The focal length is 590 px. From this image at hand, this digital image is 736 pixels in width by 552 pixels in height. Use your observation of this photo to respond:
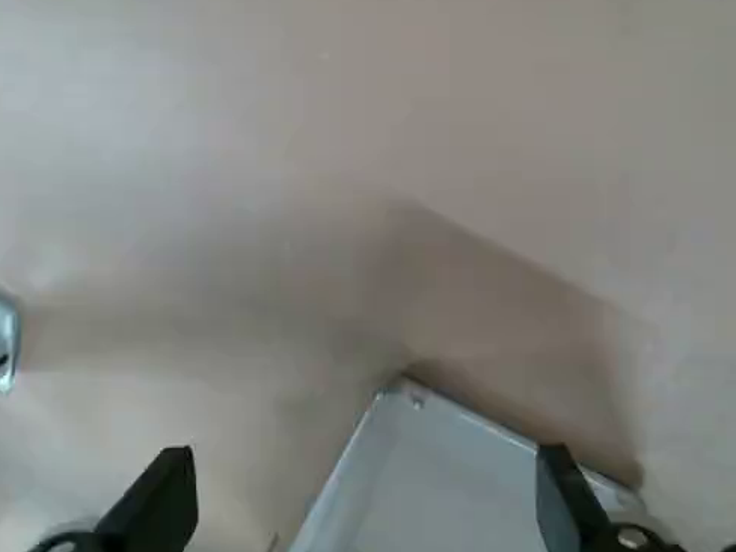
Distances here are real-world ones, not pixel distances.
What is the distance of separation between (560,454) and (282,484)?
0.312 meters

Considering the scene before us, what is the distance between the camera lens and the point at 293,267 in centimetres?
31.0

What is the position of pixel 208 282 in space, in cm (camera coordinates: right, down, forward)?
(-8.9, 0.4, 33.4)

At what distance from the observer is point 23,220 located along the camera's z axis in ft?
1.160

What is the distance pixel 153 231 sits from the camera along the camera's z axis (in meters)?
0.328

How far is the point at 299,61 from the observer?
252mm

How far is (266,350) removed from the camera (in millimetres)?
347

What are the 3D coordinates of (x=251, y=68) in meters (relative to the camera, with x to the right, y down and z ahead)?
(-0.052, -0.093, 0.261)

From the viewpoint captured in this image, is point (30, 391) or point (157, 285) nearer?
point (157, 285)

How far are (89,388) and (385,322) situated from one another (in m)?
0.233

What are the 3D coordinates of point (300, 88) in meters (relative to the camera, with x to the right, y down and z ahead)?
(-0.030, -0.084, 0.258)

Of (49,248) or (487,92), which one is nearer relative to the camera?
(487,92)

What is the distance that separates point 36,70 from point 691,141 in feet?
1.011

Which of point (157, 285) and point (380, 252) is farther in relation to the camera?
point (157, 285)

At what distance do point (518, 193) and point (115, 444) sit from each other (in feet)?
1.152

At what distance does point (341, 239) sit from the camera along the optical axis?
0.292m

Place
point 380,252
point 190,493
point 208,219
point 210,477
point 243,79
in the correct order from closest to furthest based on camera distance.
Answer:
1. point 190,493
2. point 243,79
3. point 380,252
4. point 208,219
5. point 210,477

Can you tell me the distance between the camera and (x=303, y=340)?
33.4cm

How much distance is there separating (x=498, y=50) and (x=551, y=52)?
2.1 centimetres

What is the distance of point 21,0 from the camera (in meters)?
0.280

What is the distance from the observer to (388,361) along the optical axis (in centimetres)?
32.3

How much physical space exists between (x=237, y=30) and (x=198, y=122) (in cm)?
5.1

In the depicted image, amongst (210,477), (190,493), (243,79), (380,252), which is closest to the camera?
(190,493)
